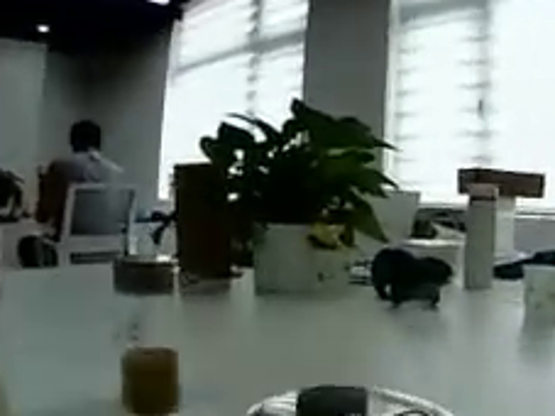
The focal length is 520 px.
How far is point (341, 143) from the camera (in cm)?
95.1
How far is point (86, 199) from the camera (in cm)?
237.2
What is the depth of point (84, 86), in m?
4.757
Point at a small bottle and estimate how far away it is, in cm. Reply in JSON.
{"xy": [485, 196], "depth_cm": 106.5}
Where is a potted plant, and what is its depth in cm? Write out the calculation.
Location: (299, 179)
Endpoints: (286, 123), (344, 282)
Size in the image = sqrt((344 - 286)^2 + (282 - 123)^2) = 169 px
Real size ≈ 31.8 cm
Depth = focal length * real size / size in the image = 520 * 31.8 / 169 = 97.8 cm
